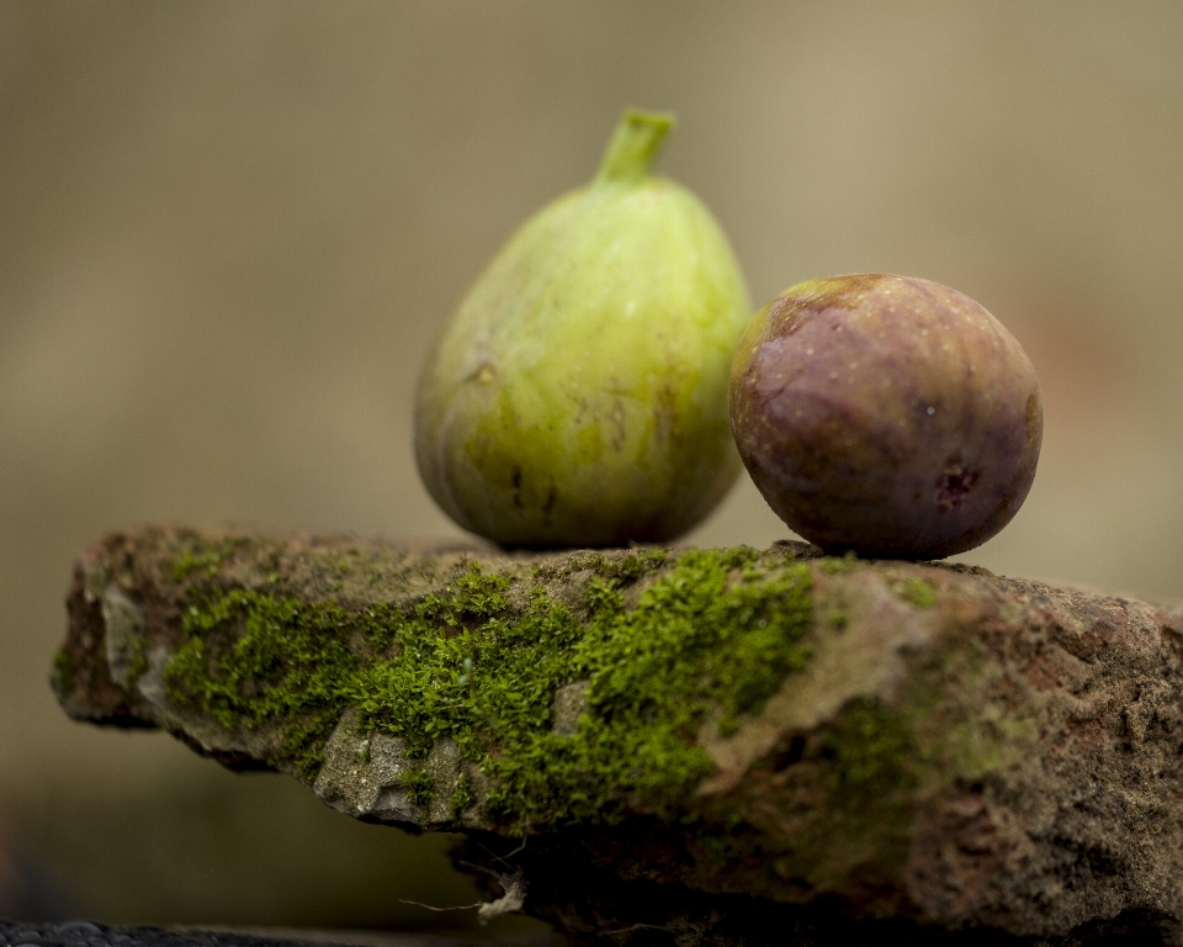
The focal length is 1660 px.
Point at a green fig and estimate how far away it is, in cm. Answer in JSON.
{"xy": [589, 366], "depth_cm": 23.6}
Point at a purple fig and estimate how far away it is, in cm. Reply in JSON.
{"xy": [886, 414], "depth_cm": 19.8}
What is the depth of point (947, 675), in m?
0.185
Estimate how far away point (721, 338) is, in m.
0.243
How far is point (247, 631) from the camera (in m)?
0.231
